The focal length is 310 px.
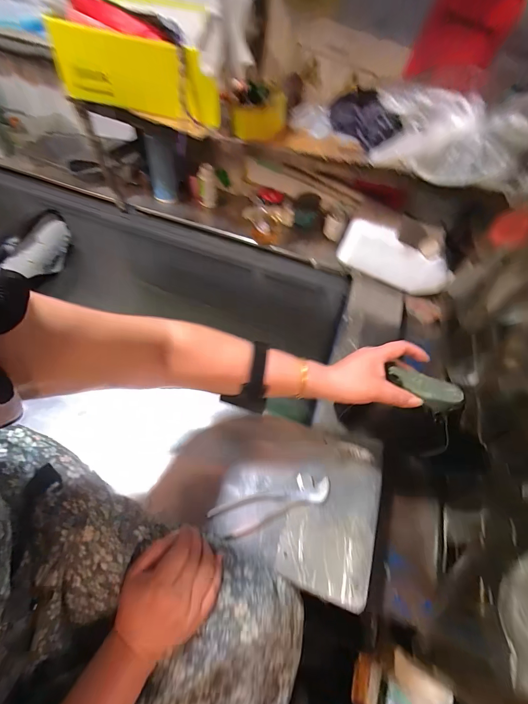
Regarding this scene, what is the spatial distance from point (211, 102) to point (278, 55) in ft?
0.940

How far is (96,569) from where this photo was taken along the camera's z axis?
0.351m

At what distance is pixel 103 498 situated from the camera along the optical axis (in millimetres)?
394

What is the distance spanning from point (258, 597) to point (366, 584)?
0.162 metres

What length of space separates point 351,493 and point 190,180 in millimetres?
922

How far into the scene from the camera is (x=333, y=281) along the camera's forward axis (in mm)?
849

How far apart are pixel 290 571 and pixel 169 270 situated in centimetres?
73.2

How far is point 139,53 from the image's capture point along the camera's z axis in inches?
22.13

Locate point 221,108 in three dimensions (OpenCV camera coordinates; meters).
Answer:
(-0.084, -0.474, 0.617)

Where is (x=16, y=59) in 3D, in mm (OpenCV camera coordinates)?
(-747, -880, 943)

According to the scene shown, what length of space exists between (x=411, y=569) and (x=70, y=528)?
1.711 feet

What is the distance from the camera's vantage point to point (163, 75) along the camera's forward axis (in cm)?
58.5

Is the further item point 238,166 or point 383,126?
point 238,166

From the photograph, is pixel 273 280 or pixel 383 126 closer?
pixel 383 126

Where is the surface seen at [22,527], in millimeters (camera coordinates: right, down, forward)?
(-283, 205, 354)

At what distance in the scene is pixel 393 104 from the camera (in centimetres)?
61.0

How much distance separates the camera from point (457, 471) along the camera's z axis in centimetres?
53.9

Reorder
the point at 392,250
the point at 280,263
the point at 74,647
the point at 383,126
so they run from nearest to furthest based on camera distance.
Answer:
the point at 74,647, the point at 383,126, the point at 392,250, the point at 280,263

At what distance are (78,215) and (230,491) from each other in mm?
900

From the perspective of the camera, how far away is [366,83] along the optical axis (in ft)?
2.405

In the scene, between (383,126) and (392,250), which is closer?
(383,126)

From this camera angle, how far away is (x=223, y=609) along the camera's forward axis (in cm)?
34.8

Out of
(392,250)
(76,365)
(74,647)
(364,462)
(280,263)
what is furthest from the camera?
(280,263)
